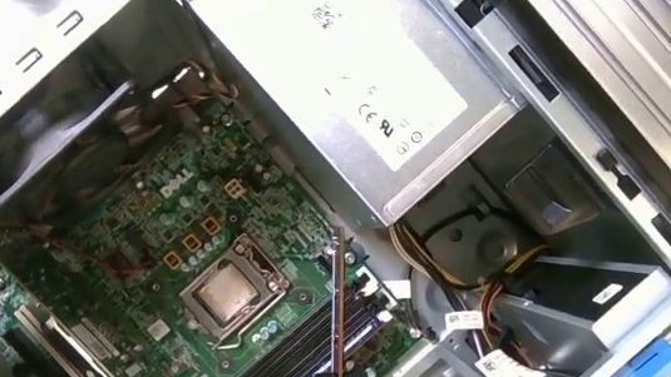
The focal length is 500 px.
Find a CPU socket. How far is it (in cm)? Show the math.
Location: (243, 283)
Endpoints: (200, 323), (269, 258)
Apparent size = sqrt((269 - 200)^2 + (323 - 258)^2) = 95 px
Actual size: about 6.8 cm
Distance from the camera = focal length * actual size / apparent size = 500 * 6.8 / 95 = 35.8 cm
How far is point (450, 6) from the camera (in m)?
0.20
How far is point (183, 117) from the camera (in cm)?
32.5
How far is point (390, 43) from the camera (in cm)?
21.1
